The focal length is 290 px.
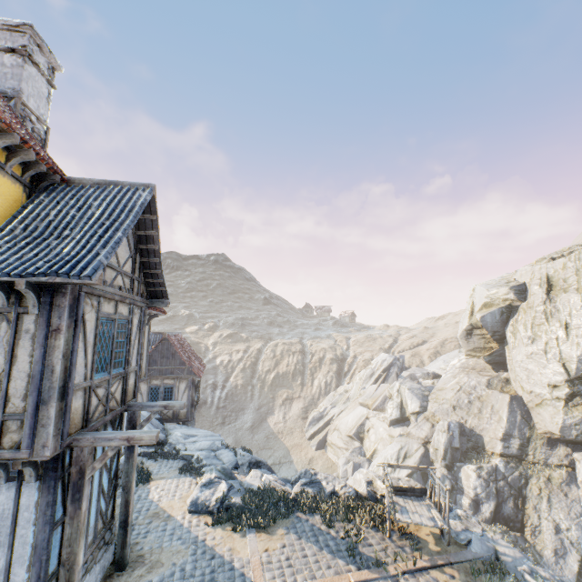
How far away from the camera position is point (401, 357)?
131 feet

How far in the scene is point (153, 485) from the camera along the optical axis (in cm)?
1176

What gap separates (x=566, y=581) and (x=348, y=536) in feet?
63.0

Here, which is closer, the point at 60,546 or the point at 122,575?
the point at 60,546

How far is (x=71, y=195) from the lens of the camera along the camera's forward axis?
23.2ft

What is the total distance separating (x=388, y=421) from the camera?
32.1 metres

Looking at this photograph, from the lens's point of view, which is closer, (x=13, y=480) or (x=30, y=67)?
(x=13, y=480)

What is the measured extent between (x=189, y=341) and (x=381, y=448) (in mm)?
45302

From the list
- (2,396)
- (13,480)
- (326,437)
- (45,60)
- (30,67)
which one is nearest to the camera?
(2,396)

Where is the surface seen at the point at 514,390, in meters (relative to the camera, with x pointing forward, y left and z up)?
(26.17, -20.08, -8.96)

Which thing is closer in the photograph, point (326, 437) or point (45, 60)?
point (45, 60)

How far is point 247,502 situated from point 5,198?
1090 centimetres

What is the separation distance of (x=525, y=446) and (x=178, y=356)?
27.2m

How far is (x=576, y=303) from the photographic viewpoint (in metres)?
21.4

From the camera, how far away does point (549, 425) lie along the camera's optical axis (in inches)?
849

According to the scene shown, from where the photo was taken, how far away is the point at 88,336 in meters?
6.05

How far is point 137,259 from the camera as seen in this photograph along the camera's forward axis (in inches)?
340

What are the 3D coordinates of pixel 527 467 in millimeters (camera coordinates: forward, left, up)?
(21578, -17566, -13115)

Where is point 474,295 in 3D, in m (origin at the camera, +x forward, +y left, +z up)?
(34.16, -21.51, -0.48)

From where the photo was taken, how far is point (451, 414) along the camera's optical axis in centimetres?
2811

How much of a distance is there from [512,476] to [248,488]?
22125 millimetres

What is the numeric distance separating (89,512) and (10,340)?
4.48 m

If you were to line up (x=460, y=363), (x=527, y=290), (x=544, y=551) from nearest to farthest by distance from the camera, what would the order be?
(x=544, y=551) → (x=527, y=290) → (x=460, y=363)
